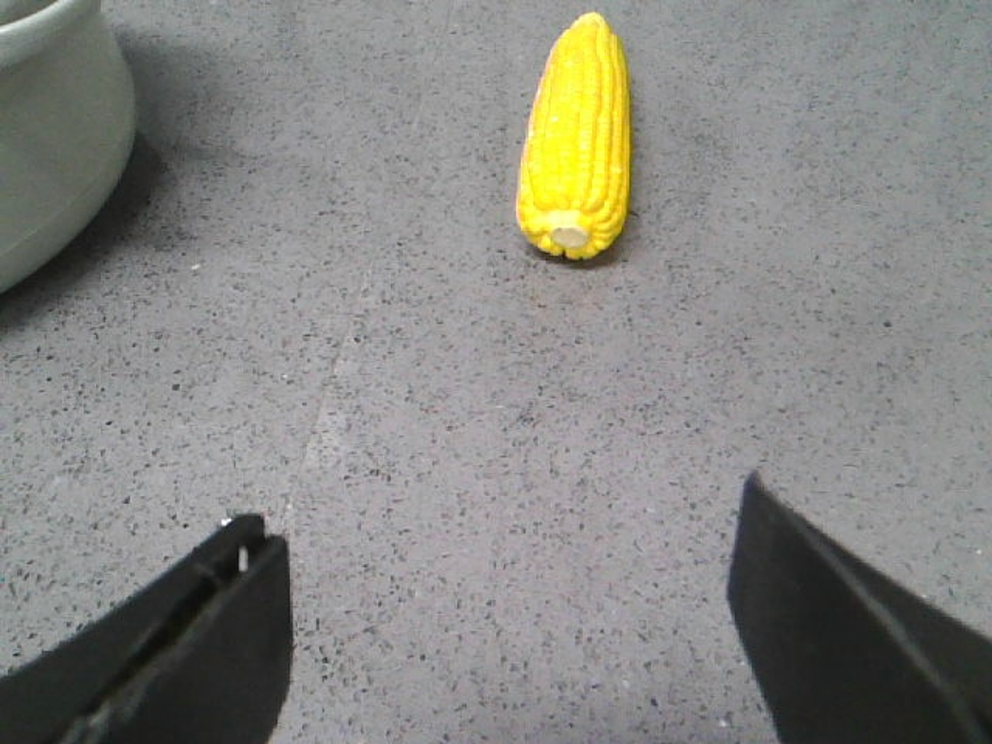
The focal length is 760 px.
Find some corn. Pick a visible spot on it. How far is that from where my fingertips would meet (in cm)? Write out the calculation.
Where the fingertips would meet: at (510, 563), depth ≈ 11.7 cm
Corn: at (574, 189), depth ≈ 33.6 cm
Forward = object depth - fingertip depth = 33.6 - 11.7 = 21.9 cm
Right of the fingertips ≈ 3.4 cm
Down from the fingertips ≈ -10.4 cm
Total distance = √(forward² + right² + down²) = √(21.9² + 3.4² + (-10.4)²) = 24.5 cm
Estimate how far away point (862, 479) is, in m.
0.296
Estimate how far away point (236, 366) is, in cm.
32.6
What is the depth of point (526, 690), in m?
0.249
